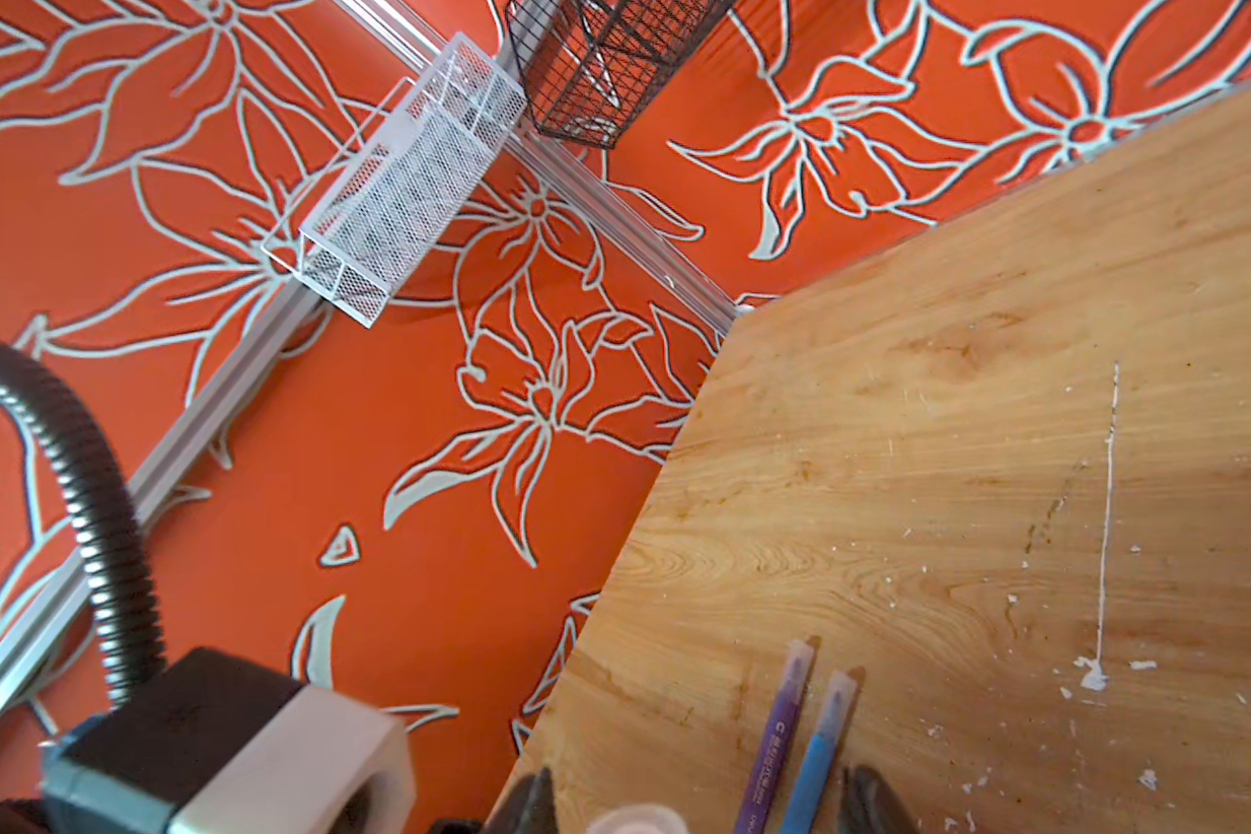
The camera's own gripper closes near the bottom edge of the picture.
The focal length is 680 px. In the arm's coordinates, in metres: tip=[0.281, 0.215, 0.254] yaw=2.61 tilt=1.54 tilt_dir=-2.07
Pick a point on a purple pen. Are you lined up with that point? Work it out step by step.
Purple pen: pixel (777, 741)
Going straight down, the gripper lands: below the image
Error right in the image ≈ -0.175 m
Error up in the image ≈ 0.217 m
Image right, in the arm's axes = (cos(yaw), sin(yaw)) = (cos(2.61), sin(2.61)) = (-0.862, 0.507)
Image up, in the arm's axes = (-sin(yaw), cos(yaw)) = (-0.507, -0.862)
Move = error right × image right + error up × image up = -0.175 × (-0.862, 0.507) + 0.217 × (-0.507, -0.862) = (0.041, -0.276) m
New position = tip + move = (0.281, 0.215) + (0.041, -0.276) = (0.322, -0.061) m
Distance to move = √(0.041² + (-0.276)²) = 0.279 m
Lined up (within 0.02 m)? 0.279 ≥ 0.02, so no
